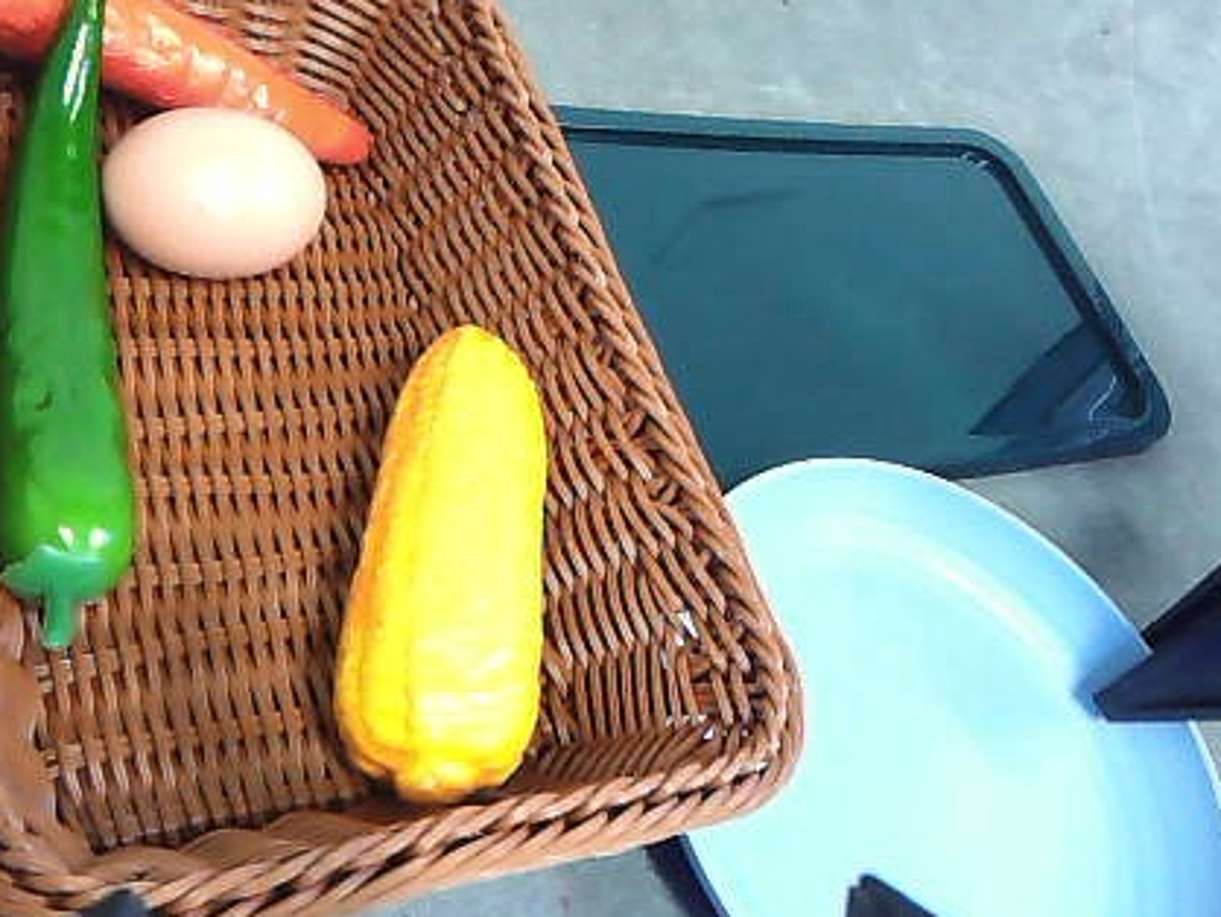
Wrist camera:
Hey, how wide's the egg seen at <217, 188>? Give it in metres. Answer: Around 0.059m, I'd say.
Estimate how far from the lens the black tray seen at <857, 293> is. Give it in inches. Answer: Roughly 20.2in from the viewpoint.
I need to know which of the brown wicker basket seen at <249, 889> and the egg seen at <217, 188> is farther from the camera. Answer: That's the egg.
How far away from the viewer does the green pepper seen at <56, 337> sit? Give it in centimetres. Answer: 31.9cm, roughly.
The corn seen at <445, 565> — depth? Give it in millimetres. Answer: Roughly 310mm from the viewpoint.
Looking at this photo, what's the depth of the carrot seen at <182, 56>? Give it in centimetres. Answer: 37.0cm or so.
